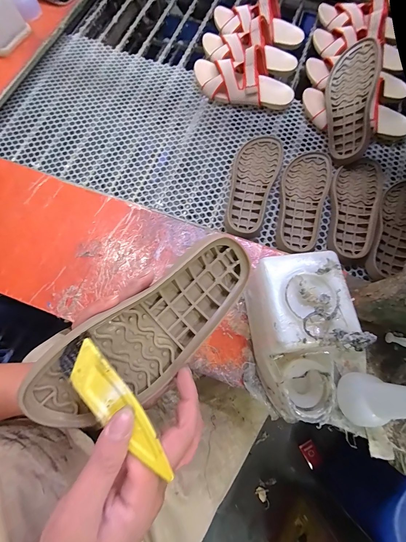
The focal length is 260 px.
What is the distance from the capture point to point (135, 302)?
0.243m

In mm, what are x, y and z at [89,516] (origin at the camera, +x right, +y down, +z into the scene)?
(-74, 160, 169)

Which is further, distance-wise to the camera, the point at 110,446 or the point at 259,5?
the point at 259,5

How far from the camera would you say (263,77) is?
0.593m

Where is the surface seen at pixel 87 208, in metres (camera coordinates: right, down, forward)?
(-0.214, -0.115, 0.478)

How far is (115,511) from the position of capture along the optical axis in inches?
7.08

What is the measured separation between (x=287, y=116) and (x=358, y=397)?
59.8cm

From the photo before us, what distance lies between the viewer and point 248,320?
16.43 inches

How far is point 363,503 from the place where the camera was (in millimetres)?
816

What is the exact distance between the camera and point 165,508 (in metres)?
0.348

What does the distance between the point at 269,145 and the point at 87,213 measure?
41.2cm

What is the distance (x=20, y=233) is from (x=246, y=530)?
3.891 ft

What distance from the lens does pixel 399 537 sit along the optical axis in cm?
66.5

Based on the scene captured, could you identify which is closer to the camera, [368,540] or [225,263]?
[225,263]

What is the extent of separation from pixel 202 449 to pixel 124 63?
0.876 meters

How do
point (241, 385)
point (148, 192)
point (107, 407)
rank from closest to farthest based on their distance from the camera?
point (107, 407) → point (241, 385) → point (148, 192)

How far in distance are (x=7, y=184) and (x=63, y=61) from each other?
1.300 ft

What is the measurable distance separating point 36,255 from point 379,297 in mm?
529

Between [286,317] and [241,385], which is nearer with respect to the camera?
[286,317]

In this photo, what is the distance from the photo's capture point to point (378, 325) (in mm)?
414

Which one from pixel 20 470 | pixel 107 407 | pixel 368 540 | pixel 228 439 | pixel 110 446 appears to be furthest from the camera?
pixel 368 540

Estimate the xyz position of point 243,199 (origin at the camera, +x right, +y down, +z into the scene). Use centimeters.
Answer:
(8.2, -14.6, 52.7)

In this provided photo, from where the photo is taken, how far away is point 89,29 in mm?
739
